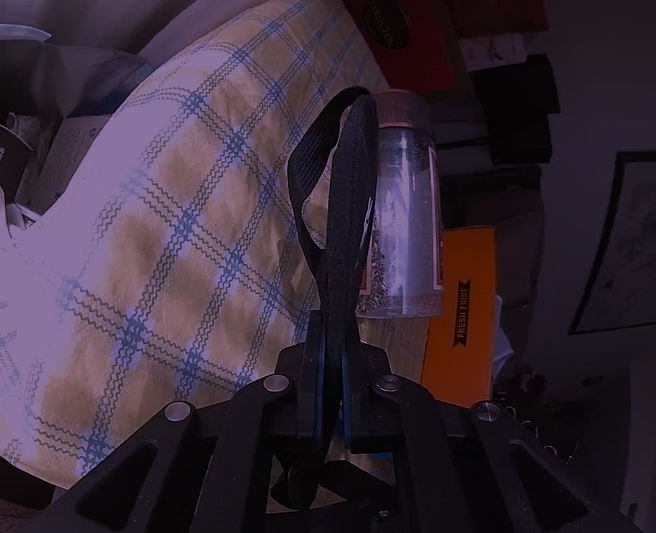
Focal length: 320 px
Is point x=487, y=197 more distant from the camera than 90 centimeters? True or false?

True.

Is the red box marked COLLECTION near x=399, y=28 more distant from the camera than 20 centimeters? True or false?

True.

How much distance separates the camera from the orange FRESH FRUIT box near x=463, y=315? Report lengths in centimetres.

40.1

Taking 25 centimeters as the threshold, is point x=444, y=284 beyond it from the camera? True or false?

True.

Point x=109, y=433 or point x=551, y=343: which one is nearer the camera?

point x=109, y=433

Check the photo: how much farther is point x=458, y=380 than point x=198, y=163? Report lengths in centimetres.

24.0

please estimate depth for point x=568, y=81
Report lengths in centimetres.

71.0

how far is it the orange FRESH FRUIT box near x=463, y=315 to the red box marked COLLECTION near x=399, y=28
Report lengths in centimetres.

47.7

